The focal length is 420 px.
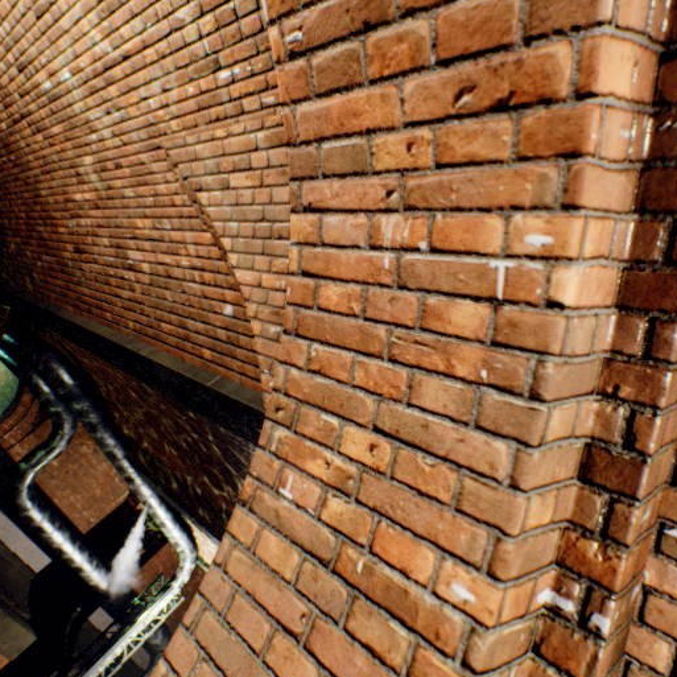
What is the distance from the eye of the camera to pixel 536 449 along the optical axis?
757mm

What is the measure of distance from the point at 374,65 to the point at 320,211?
0.33 metres

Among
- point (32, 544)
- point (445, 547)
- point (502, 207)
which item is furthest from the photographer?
point (32, 544)

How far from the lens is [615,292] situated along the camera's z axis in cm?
90

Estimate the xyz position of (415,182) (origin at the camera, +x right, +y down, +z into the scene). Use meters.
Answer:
(0.16, -0.32, 0.87)

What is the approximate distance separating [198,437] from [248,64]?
5.80 m

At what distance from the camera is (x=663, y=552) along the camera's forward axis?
3.73ft

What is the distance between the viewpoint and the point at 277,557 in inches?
41.1

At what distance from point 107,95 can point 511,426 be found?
354cm

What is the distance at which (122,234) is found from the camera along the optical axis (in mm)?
4014

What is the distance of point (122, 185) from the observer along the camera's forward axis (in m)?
3.59

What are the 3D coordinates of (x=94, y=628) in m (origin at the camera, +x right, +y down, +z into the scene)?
(-9.24, 10.99, 15.94)

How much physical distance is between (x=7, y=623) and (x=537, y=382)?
1648 centimetres

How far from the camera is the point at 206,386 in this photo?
3.60 metres

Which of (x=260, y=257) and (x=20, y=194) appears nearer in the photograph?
(x=260, y=257)

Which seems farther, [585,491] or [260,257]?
[260,257]

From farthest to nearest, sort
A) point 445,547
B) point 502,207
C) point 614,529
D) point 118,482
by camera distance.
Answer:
point 118,482 → point 614,529 → point 445,547 → point 502,207

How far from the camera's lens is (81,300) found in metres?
5.64

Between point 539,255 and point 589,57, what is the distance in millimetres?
292

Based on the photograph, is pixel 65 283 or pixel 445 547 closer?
pixel 445 547

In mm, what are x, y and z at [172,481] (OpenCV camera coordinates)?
(-3718, 3187, 9422)

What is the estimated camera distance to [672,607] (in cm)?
110

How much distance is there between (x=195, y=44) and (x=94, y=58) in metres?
1.19
